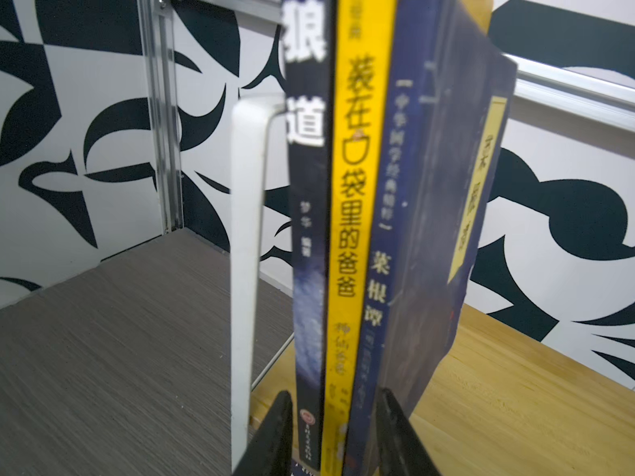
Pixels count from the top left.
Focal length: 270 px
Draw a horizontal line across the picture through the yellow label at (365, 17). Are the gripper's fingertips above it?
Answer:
no
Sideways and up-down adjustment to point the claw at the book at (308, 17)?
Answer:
0.8 centimeters left / 10.3 centimeters up
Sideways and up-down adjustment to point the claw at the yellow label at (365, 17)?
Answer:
0.4 centimeters right / 10.2 centimeters up
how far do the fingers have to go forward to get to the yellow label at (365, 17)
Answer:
0.7 centimeters
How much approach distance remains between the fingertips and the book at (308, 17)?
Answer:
1.0 centimeters
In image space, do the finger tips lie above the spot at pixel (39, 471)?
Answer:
yes
